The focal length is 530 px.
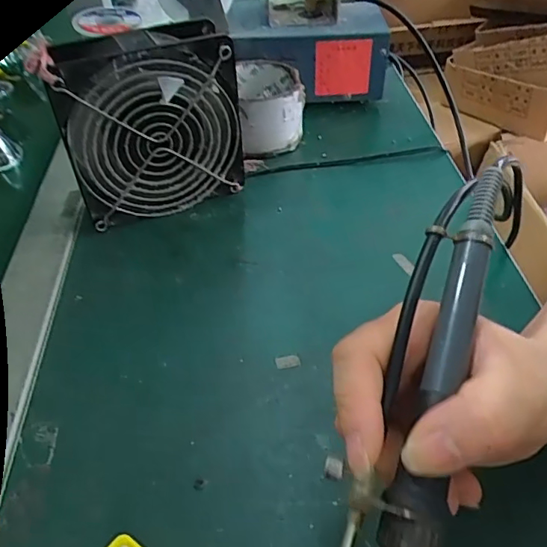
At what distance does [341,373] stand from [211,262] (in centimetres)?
19.8

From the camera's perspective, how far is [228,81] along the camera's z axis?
0.363 meters

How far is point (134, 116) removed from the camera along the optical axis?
0.350m

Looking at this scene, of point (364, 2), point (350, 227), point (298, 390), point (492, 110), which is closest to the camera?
point (298, 390)

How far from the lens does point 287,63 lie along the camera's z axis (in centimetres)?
48.7

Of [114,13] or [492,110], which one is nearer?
[114,13]

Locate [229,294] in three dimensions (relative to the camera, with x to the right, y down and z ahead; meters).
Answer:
(-0.028, 0.013, 0.343)

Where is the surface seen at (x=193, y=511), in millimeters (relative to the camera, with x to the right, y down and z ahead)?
(-37, 109, 242)

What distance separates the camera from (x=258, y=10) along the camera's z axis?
506 millimetres

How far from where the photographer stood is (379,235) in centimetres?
38.6

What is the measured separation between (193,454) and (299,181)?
245mm

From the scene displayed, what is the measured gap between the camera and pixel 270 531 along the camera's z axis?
234mm

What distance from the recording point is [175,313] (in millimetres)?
331

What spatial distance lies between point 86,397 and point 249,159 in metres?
0.237

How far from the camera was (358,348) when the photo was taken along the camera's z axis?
0.186 metres

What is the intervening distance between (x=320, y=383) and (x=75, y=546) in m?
0.140

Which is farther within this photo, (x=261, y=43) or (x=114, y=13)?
(x=114, y=13)

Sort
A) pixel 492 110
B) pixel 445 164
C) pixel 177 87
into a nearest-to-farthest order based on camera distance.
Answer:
1. pixel 177 87
2. pixel 445 164
3. pixel 492 110

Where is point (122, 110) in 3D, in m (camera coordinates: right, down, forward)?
(-0.098, -0.106, 0.345)

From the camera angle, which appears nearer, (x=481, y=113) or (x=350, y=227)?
(x=350, y=227)

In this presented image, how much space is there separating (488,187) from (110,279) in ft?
0.796

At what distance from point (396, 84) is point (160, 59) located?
294 mm

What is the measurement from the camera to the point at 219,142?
38.2 cm
